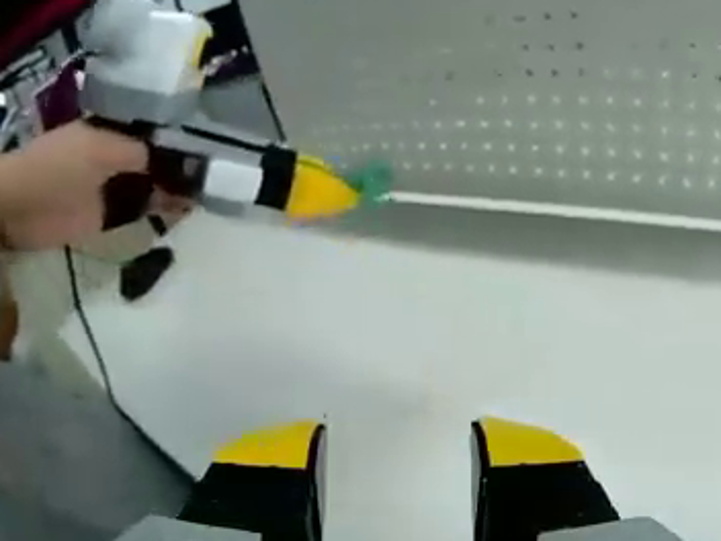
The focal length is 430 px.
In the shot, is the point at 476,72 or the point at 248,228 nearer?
the point at 476,72

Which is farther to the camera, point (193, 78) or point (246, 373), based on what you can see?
point (246, 373)

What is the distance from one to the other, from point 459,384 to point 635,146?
261 millimetres

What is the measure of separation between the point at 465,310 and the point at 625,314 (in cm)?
13.3

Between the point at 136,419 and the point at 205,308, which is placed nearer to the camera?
the point at 136,419

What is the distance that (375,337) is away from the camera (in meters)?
0.36

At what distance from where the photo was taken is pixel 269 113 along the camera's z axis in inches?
89.37

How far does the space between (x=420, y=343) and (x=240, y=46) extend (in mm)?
3017

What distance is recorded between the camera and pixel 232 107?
235.0cm

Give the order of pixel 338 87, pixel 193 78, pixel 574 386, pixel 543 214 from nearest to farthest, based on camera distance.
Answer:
1. pixel 193 78
2. pixel 574 386
3. pixel 543 214
4. pixel 338 87

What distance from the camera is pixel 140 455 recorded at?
329mm

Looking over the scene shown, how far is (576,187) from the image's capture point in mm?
386

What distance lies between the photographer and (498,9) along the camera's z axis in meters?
0.31

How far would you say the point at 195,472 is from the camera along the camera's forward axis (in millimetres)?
298

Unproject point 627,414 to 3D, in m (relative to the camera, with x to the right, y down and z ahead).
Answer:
(0.170, 0.100, 0.233)

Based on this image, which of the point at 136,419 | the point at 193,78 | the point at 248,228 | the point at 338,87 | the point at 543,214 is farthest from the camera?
the point at 248,228

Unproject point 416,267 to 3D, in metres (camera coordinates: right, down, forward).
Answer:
(0.055, -0.003, 0.421)

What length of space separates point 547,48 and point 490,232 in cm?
19.3

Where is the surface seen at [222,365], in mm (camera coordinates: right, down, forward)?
(-130, 91, 389)

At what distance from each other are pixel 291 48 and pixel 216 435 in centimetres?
42.5

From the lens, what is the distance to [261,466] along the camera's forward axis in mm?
85

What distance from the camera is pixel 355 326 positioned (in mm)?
382

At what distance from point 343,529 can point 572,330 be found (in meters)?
0.22
